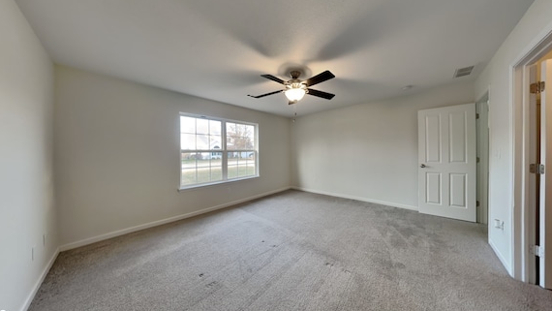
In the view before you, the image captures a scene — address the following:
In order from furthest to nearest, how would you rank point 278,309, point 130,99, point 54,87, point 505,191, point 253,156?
point 253,156, point 130,99, point 54,87, point 505,191, point 278,309

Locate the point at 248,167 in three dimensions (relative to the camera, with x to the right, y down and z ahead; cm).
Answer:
(-64, 29, 484)

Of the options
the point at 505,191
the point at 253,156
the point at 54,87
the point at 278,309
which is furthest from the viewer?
the point at 253,156

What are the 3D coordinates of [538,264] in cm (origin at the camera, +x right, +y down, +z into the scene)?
(240, 98, 151)

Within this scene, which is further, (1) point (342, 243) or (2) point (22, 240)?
(1) point (342, 243)

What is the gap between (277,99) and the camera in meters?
3.78

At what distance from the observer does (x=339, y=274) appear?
1834 mm

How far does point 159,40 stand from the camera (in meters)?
1.94

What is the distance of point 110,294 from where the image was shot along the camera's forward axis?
1.79 metres

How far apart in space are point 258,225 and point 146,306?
1725 millimetres

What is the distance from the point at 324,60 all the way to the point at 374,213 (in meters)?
2.87

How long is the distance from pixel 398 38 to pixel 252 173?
4.01 metres

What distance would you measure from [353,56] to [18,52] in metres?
3.02

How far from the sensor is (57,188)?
2593 millimetres

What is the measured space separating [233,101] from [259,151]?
4.79 feet

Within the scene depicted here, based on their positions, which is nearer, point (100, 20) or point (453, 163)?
point (100, 20)

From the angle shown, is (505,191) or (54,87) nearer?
(505,191)

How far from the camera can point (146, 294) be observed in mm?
1761

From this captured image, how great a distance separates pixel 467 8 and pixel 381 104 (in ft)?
8.82

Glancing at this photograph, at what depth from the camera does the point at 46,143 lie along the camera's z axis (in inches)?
91.2

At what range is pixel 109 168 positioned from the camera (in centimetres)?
293

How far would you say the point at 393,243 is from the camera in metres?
2.35

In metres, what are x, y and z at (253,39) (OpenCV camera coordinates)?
(-0.20, -1.14, 1.85)
